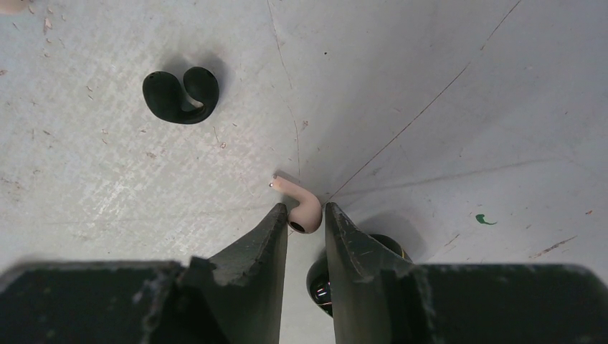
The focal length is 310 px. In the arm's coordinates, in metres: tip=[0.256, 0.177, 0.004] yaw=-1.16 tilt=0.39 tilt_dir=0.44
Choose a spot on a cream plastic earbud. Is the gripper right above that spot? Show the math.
Cream plastic earbud: pixel (305, 216)
Going straight down, the gripper lands at: (305, 209)
Offset right in the picture: about 0.001 m
Offset up in the picture: about -0.001 m
Picture right, in the arm's axes = (cos(yaw), sin(yaw)) = (cos(-1.16), sin(-1.16)) = (0.399, -0.917)
Picture up, in the arm's axes = (-sin(yaw), cos(yaw)) = (0.917, 0.399)
Move = offset right * picture right + offset up * picture up = 0.001 * (0.399, -0.917) + (-0.001) * (0.917, 0.399) = (-0.001, -0.001) m
Goal = tip + move = (0.256, 0.177) + (-0.001, -0.001) = (0.255, 0.176) m
Length of the move = sqrt((-0.001)^2 + (-0.001)^2) = 0.001 m
Lined up (within 0.02 m)? 0.001 < 0.02, so yes
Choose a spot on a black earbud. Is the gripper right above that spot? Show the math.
Black earbud: pixel (163, 94)
Going straight down, the gripper lands at: (305, 209)
Offset right in the picture: about -0.049 m
Offset up in the picture: about 0.060 m
Picture right, in the arm's axes = (cos(yaw), sin(yaw)) = (cos(-1.16), sin(-1.16)) = (0.399, -0.917)
Picture up, in the arm's axes = (-sin(yaw), cos(yaw)) = (0.917, 0.399)
Move = offset right * picture right + offset up * picture up = -0.049 * (0.399, -0.917) + 0.060 * (0.917, 0.399) = (0.035, 0.069) m
Goal = tip + move = (0.256, 0.177) + (0.035, 0.069) = (0.291, 0.246) m
Length of the move = sqrt(0.035^2 + 0.069^2) = 0.077 m
Lined up (within 0.02 m)? 0.077 >= 0.02, so no
